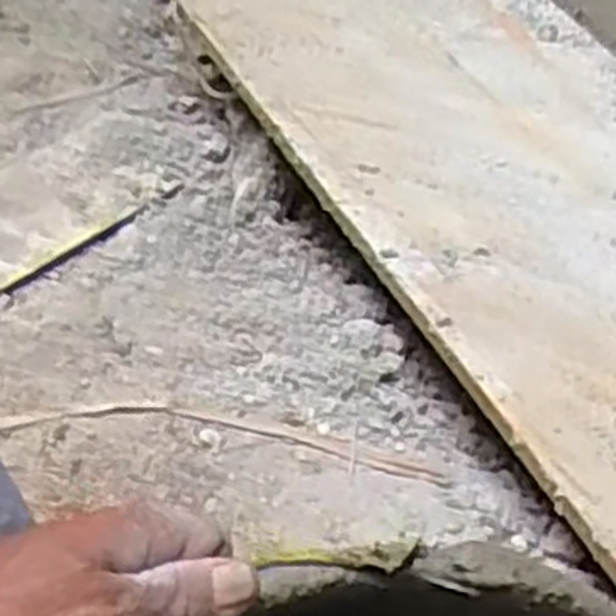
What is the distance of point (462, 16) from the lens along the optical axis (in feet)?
3.656

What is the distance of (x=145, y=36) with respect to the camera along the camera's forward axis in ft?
4.159

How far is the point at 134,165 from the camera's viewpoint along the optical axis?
3.623 feet

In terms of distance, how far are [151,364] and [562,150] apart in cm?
40.4

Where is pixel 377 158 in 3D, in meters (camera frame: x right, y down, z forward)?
(0.060, -0.128, 0.959)

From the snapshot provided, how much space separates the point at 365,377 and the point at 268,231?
0.213m

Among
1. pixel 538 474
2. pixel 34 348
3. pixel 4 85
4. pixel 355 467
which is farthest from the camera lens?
pixel 4 85

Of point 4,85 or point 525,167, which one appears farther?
point 4,85

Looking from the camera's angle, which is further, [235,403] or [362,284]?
[362,284]

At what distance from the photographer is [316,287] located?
0.967 metres

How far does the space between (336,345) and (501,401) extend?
0.578 ft

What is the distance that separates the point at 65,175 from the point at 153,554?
0.752 meters

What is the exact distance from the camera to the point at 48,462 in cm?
83.0

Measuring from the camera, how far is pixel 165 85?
1.205 metres

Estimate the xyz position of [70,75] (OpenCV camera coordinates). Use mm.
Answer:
(-263, -256, 1237)

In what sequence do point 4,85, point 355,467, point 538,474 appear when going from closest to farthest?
1. point 538,474
2. point 355,467
3. point 4,85

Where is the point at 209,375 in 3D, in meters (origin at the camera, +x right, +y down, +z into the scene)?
(-0.079, 0.055, 0.884)

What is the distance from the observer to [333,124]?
0.999 m

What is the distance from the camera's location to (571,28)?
43.68 inches

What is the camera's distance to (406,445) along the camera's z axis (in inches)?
32.50

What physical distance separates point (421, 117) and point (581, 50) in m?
0.216

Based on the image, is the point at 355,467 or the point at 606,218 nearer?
the point at 355,467

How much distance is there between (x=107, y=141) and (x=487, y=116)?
389 mm
